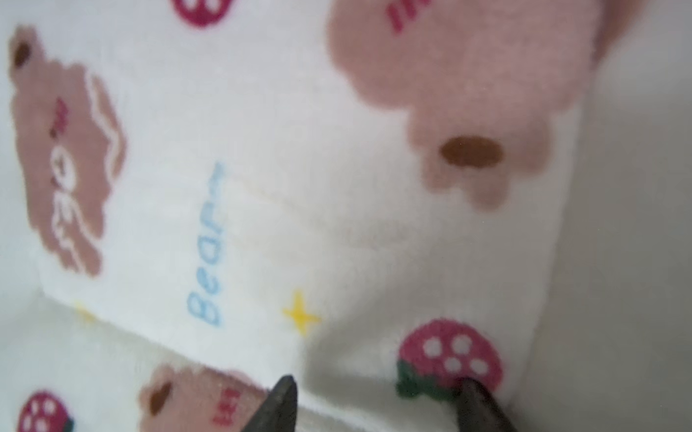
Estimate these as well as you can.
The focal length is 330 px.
Tell me the distance from the camera to the spot at pixel x=525, y=283. Answer: 3.2 inches.
the depth at the spot at pixel x=37, y=152? Answer: The depth is 5.9 inches.
how far is the spot at pixel x=426, y=248 from the spot at pixel x=37, y=152 in real life Answer: ~6.5 inches
Please report how much more distance separates the camera from the spot at pixel x=9, y=172 than from the spot at pixel x=347, y=237. Answer: by 2.9 inches
The spot at pixel x=525, y=283 and the spot at pixel x=307, y=58: distance? Answer: They're about 3.1 inches apart.
Roughly how far is the spot at pixel x=520, y=199 from the spot at pixel x=9, y=172 in the actual scene? Answer: 8.4 inches or so.
What distance separates the spot at pixel x=426, y=248 from the camera? Answer: Somewhere near 3.4 inches.
What distance is the spot at pixel x=520, y=199 from the camera at? Answer: Roughly 3.0 inches.
